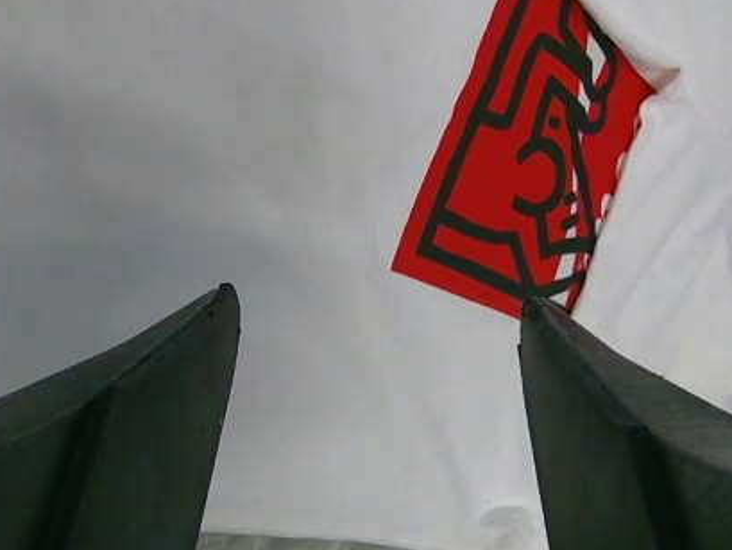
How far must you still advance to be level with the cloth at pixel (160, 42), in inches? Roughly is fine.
4

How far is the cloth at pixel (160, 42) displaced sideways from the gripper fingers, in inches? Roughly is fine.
left by 3

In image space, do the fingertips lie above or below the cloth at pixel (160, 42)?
below

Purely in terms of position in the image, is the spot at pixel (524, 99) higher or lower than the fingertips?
higher

